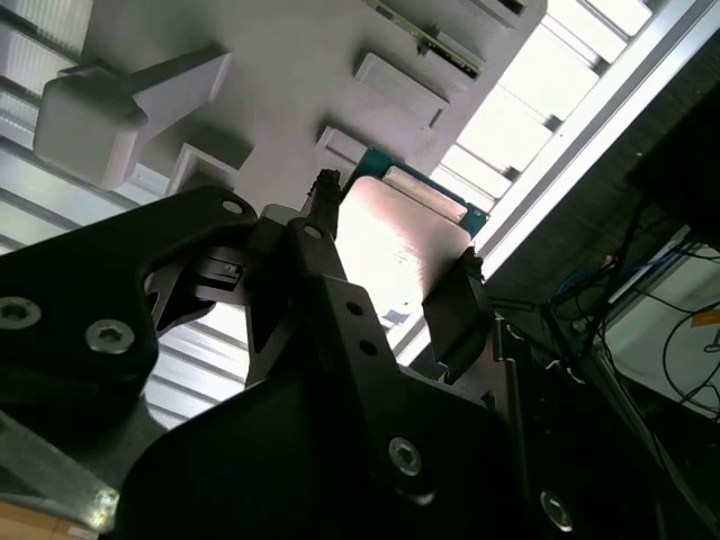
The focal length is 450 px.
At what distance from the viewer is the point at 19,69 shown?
0.886 ft

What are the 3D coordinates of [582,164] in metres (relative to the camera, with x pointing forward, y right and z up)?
(0.296, 0.149, 0.069)

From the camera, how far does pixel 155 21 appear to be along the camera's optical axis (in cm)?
24.9

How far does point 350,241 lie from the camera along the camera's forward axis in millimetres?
139

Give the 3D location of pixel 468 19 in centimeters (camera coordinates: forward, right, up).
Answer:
(24.6, 6.1, 13.8)

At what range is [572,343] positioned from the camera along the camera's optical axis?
44.36 inches

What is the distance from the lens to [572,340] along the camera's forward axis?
1.144 meters

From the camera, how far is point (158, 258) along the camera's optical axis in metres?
0.083

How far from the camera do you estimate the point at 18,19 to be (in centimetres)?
25.7

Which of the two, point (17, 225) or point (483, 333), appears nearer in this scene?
point (483, 333)

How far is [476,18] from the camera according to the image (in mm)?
245

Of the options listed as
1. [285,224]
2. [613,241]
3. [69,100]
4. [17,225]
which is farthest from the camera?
[613,241]

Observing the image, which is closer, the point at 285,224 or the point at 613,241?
the point at 285,224

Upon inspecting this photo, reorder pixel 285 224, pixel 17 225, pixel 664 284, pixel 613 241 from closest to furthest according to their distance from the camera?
pixel 285 224
pixel 17 225
pixel 664 284
pixel 613 241

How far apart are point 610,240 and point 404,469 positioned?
1.425 metres

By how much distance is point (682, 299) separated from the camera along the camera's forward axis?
1201 mm

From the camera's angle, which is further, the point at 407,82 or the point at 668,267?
the point at 668,267

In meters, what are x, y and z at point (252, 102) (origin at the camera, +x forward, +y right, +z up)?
(0.272, -0.064, 0.101)

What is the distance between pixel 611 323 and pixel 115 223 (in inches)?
55.17

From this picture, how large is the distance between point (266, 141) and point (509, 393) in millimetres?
239

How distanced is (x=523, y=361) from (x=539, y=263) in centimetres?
132.6

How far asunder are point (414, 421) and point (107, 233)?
64 mm

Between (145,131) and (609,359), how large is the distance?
1191mm
